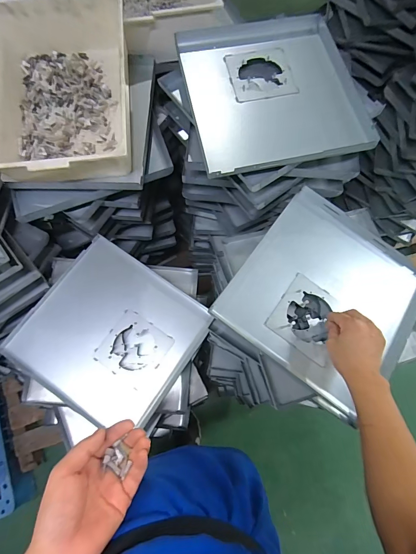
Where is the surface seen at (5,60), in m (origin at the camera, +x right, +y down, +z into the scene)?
(-0.410, -0.437, 0.649)

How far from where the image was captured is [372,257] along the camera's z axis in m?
0.66

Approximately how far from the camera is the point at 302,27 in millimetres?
694

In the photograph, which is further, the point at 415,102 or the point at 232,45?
the point at 415,102

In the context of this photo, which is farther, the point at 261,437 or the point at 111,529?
the point at 261,437

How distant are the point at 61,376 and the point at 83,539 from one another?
431 millimetres

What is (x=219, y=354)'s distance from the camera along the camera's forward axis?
0.75m

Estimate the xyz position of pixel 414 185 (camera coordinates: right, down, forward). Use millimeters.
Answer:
(632, -281, 985)

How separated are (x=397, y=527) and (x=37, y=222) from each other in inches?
35.60

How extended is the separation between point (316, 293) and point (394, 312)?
0.18m

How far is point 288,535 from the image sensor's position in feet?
3.69

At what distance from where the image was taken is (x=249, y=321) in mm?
577

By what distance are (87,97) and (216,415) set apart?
1086mm

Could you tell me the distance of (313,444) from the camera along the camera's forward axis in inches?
49.69

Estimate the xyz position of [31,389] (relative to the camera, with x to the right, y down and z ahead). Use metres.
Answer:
(-0.372, 0.237, 0.677)

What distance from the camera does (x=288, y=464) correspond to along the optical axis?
4.039 feet

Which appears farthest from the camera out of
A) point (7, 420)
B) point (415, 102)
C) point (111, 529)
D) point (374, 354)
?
point (7, 420)

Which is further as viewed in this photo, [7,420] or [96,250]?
[7,420]

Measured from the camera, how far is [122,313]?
0.73 meters

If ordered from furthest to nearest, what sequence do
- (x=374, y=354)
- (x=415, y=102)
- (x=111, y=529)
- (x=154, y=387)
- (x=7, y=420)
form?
(x=7, y=420) → (x=415, y=102) → (x=154, y=387) → (x=374, y=354) → (x=111, y=529)

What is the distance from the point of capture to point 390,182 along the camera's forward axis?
1.04 m

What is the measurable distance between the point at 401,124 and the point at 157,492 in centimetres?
108.2

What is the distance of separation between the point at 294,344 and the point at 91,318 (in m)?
0.45
